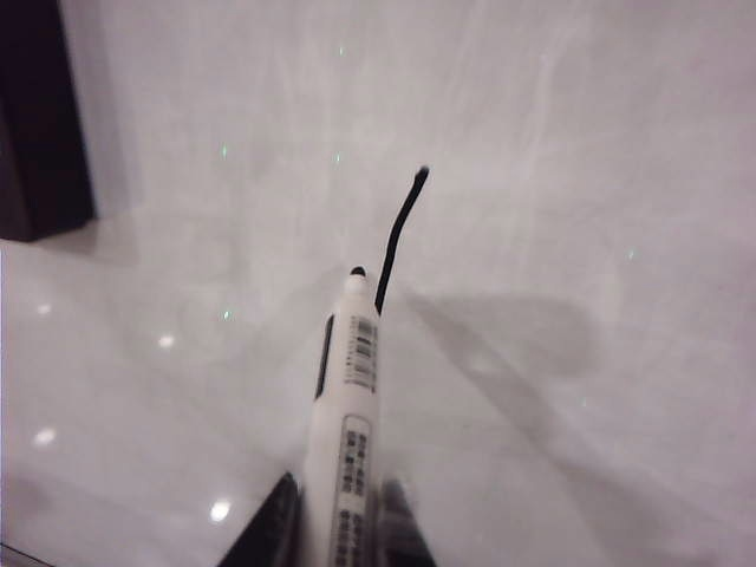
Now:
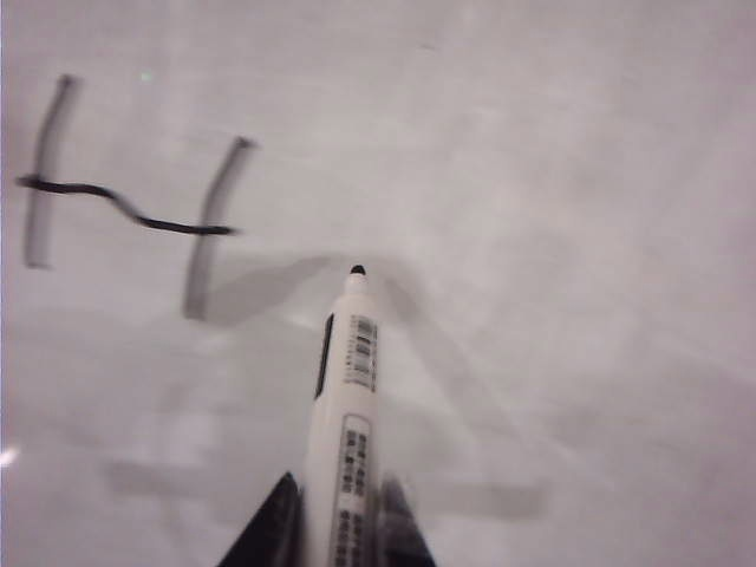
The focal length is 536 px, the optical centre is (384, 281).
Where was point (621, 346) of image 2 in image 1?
out of view
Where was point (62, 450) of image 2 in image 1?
hidden
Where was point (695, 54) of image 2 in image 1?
out of view
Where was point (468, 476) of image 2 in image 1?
out of view
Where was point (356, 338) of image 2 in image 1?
moved
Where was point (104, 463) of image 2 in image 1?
hidden
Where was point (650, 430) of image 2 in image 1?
out of view
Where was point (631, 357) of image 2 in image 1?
out of view
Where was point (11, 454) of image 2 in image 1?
hidden
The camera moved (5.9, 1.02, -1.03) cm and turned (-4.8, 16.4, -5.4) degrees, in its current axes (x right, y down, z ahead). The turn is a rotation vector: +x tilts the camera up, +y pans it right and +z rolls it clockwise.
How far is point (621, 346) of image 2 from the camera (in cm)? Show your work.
Match in image 1: out of view, so can't triangulate
Estimated depth: about 18.6 cm
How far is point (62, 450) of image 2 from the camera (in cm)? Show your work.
Match in image 1: hidden, so can't triangulate
Estimated depth: about 23.1 cm
